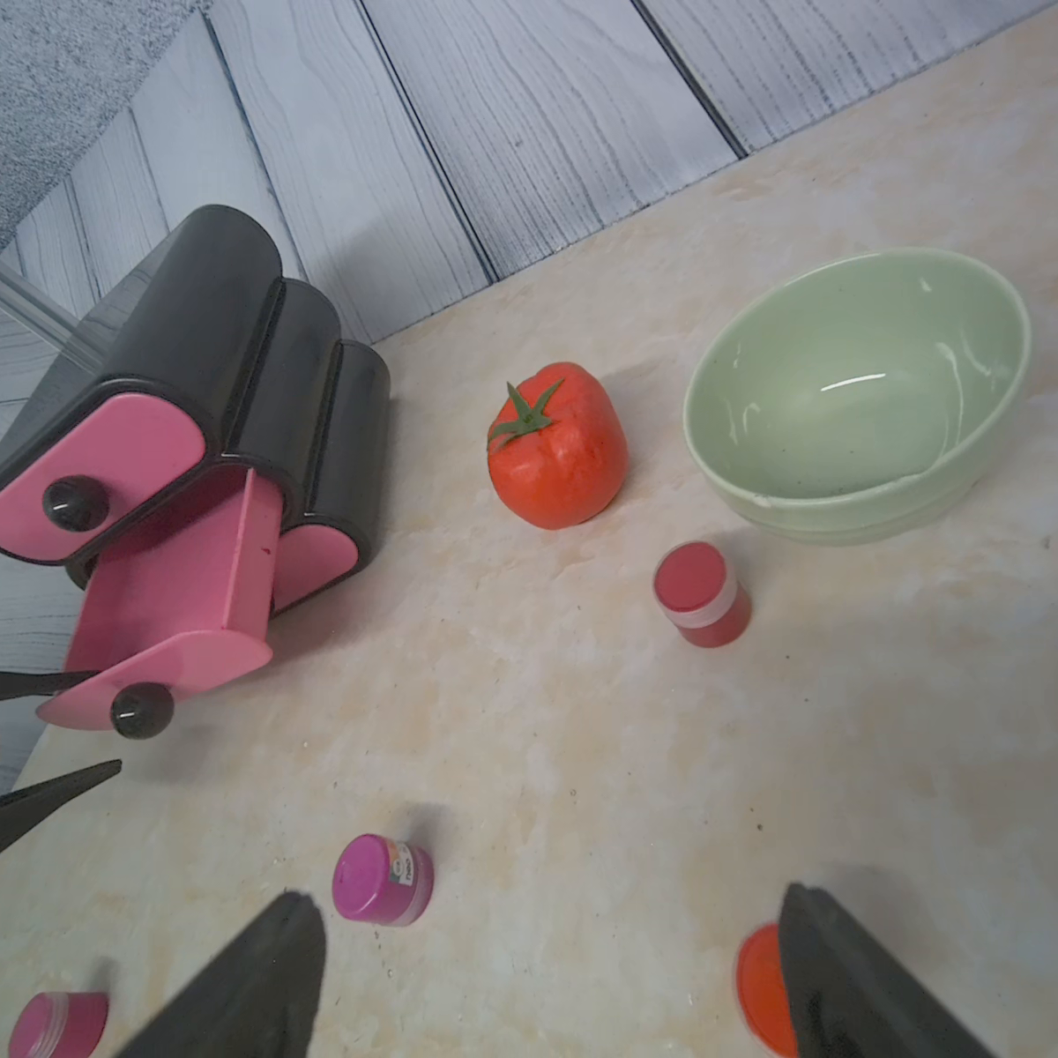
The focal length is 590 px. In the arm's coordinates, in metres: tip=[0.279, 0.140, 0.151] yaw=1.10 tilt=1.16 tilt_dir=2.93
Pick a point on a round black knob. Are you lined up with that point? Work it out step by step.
Round black knob: at (73, 501)
Where the gripper would land if lowered vertically: (754, 954)
Gap right in the image ≈ -0.307 m
Gap up in the image ≈ 0.204 m
Image right, in the arm's axes = (cos(yaw), sin(yaw)) = (cos(1.10), sin(1.10)) = (0.454, 0.891)
Image up, in the arm's axes = (-sin(yaw), cos(yaw)) = (-0.891, 0.454)
Move = gap right × image right + gap up × image up = -0.307 × (0.454, 0.891) + 0.204 × (-0.891, 0.454) = (-0.321, -0.181) m
Goal = tip + move = (0.279, 0.140) + (-0.321, -0.181) = (-0.042, -0.041) m
Distance to move = √((-0.321)² + (-0.181)²) = 0.369 m
Lined up (within 0.02 m)? 0.369 ≥ 0.02, so no
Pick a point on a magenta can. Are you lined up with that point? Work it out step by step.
Magenta can: at (384, 872)
Where the gripper would land if lowered vertically: (754, 954)
Gap right in the image ≈ -0.151 m
Gap up in the image ≈ 0.032 m
Image right, in the arm's axes = (cos(yaw), sin(yaw)) = (cos(1.10), sin(1.10)) = (0.454, 0.891)
Image up, in the arm's axes = (-sin(yaw), cos(yaw)) = (-0.891, 0.454)
Move = gap right × image right + gap up × image up = -0.151 × (0.454, 0.891) + 0.032 × (-0.891, 0.454) = (-0.097, -0.120) m
Goal = tip + move = (0.279, 0.140) + (-0.097, -0.120) = (0.182, 0.020) m
Distance to move = √((-0.097)² + (-0.120)²) = 0.154 m
Lined up (within 0.02 m)? 0.154 ≥ 0.02, so no
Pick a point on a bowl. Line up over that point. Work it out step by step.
Bowl: at (855, 391)
Where the gripper would land if lowered vertically: (754, 954)
Gap right in the image ≈ 0.078 m
Gap up in the image ≈ 0.191 m
Image right, in the arm's axes = (cos(yaw), sin(yaw)) = (cos(1.10), sin(1.10)) = (0.454, 0.891)
Image up, in the arm's axes = (-sin(yaw), cos(yaw)) = (-0.891, 0.454)
Move = gap right × image right + gap up × image up = 0.078 × (0.454, 0.891) + 0.191 × (-0.891, 0.454) = (-0.135, 0.156) m
Goal = tip + move = (0.279, 0.140) + (-0.135, 0.156) = (0.144, 0.296) m
Distance to move = √((-0.135)² + 0.156²) = 0.206 m
Lined up to begin with (within 0.02 m)? 0.206 ≥ 0.02, so no
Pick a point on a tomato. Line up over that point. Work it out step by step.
Tomato: at (555, 435)
Where the gripper would land if lowered vertically: (754, 954)
Gap right in the image ≈ -0.049 m
Gap up in the image ≈ 0.198 m
Image right, in the arm's axes = (cos(yaw), sin(yaw)) = (cos(1.10), sin(1.10)) = (0.454, 0.891)
Image up, in the arm's axes = (-sin(yaw), cos(yaw)) = (-0.891, 0.454)
Move = gap right × image right + gap up × image up = -0.049 × (0.454, 0.891) + 0.198 × (-0.891, 0.454) = (-0.199, 0.046) m
Goal = tip + move = (0.279, 0.140) + (-0.199, 0.046) = (0.080, 0.186) m
Distance to move = √((-0.199)² + 0.046²) = 0.204 m
Lined up to begin with (within 0.02 m)? 0.204 ≥ 0.02, so no
